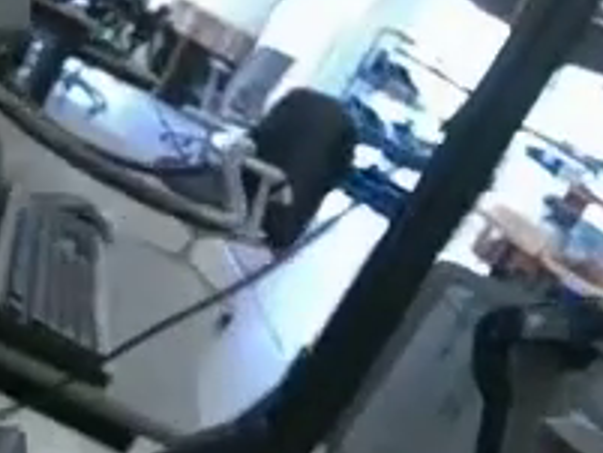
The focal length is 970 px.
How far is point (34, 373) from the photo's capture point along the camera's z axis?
931 millimetres

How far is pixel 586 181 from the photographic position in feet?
16.361

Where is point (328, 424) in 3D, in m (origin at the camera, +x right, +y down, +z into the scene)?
(0.017, 0.136, 0.668)

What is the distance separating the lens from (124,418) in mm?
954

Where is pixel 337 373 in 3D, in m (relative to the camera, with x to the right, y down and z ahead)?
(0.022, 0.099, 0.659)

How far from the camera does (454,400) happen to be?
170.6 cm

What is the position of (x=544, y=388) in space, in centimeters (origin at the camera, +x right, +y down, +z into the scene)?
(20.1, 13.7, 84.2)

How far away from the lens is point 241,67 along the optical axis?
460.6 centimetres

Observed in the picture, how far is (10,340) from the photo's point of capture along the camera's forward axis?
93.6 cm

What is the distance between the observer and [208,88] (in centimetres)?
458.7

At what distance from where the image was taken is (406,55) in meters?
4.649

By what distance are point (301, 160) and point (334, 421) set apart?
3460mm

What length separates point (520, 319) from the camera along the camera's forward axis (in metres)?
0.845
